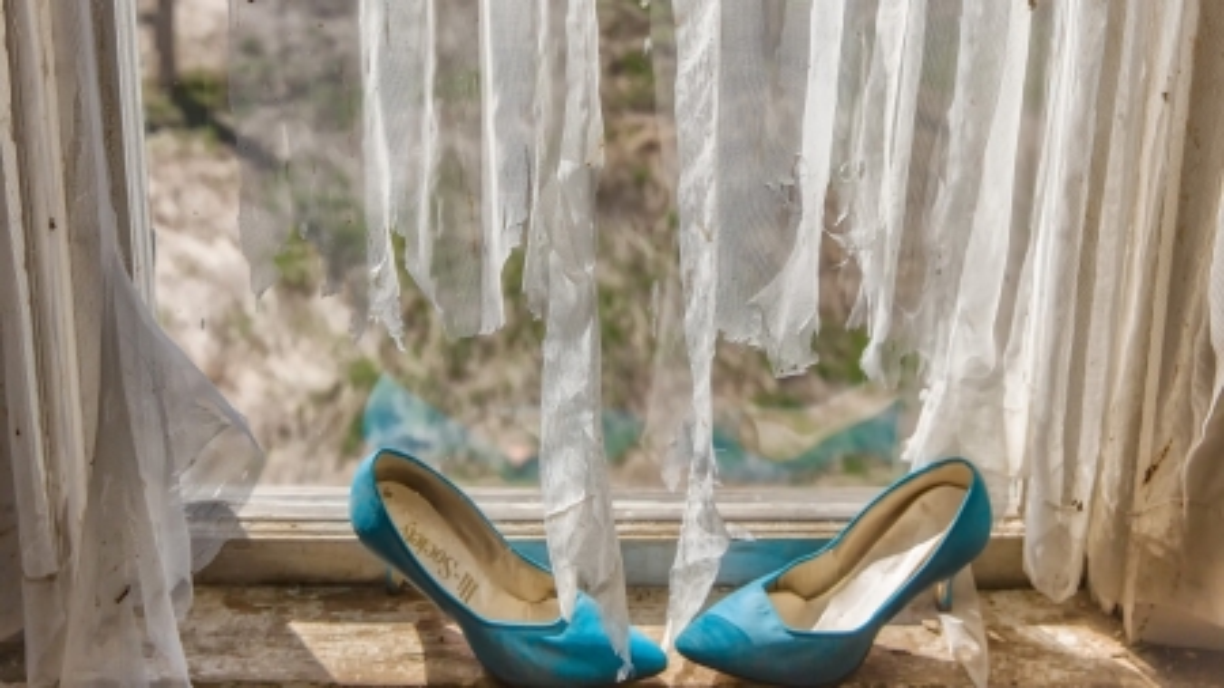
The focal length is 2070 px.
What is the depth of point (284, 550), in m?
1.423
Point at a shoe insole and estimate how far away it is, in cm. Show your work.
Position in the image: (877, 566)
Edge pixels: (792, 626), (964, 493)
Apparent span = sqrt((964 - 792)**2 + (626 - 493)**2) = 217 px
Actual span ~ 14.4 cm
Distance = focal length * actual span / apparent span = 2070 * 14.4 / 217 = 137.4 cm
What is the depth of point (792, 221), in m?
1.241
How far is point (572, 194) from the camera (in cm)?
120.8
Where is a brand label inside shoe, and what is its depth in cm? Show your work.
Position in the image: (439, 561)
Edge pixels: (403, 523), (471, 596)
Apparent span = sqrt((471 - 403)**2 + (596 - 523)**2) = 100 px
Actual span ~ 6.6 cm
Distance = focal length * actual span / apparent span = 2070 * 6.6 / 100 = 136.6 cm
